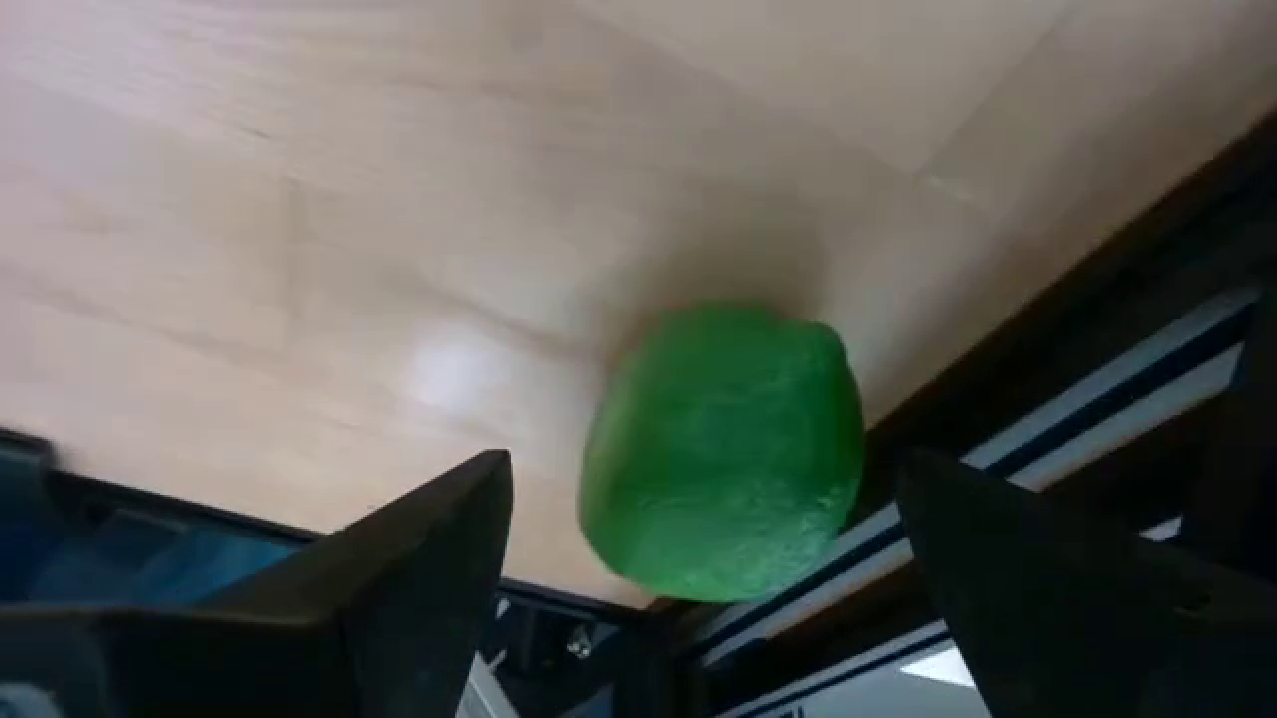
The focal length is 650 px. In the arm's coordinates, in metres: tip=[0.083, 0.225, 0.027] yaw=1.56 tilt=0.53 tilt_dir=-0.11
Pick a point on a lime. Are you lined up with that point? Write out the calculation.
Lime: pixel (723, 449)
Going straight down, the gripper lands at: (703, 472)
Gap right in the picture ≈ 0.002 m
Gap up in the picture ≈ 0.010 m
Picture right, in the arm's axes = (cos(yaw), sin(yaw)) = (cos(1.56), sin(1.56)) = (0.011, 1.000)
Picture up, in the arm's axes = (-sin(yaw), cos(yaw)) = (-1.000, 0.011)
Move = gap right × picture right + gap up × picture up = 0.002 × (0.011, 1.000) + 0.010 × (-1.000, 0.011) = (-0.010, 0.002) m
New position = tip + move = (0.083, 0.225) + (-0.010, 0.002) = (0.073, 0.227) m
Distance to move = √((-0.010)² + 0.002²) = 0.010 m
Lined up (within 0.02 m)? 0.010 < 0.02, so yes
